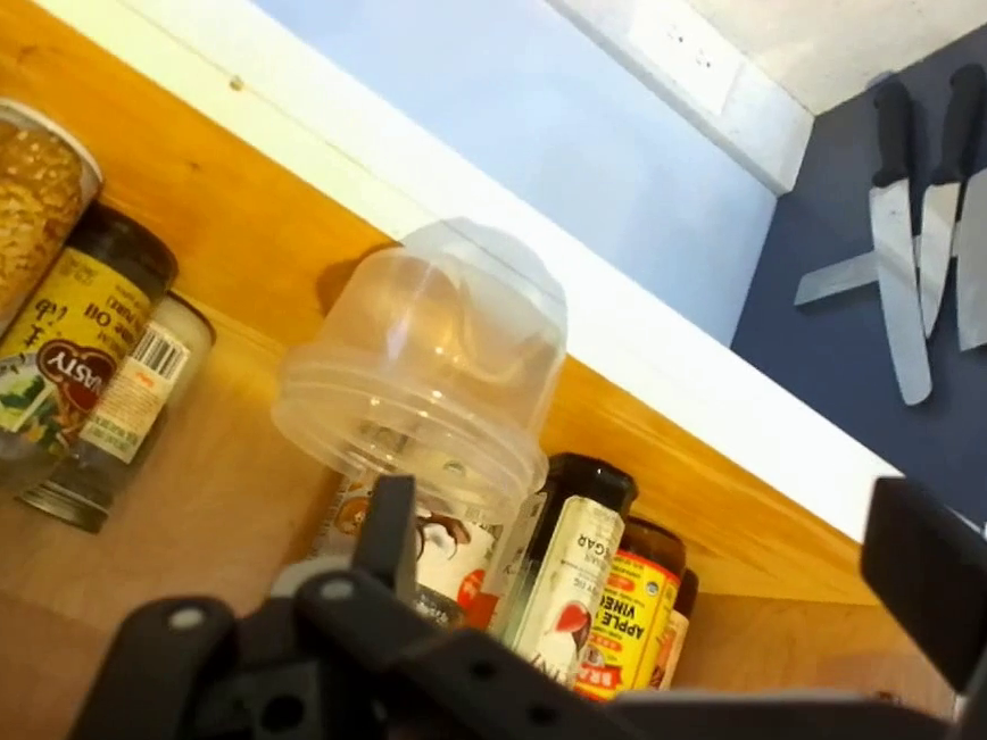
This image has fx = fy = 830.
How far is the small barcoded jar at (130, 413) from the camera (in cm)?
46.5
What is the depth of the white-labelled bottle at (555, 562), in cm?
44.9
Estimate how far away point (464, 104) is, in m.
0.721
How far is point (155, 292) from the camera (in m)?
0.429
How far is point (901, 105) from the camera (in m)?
0.755
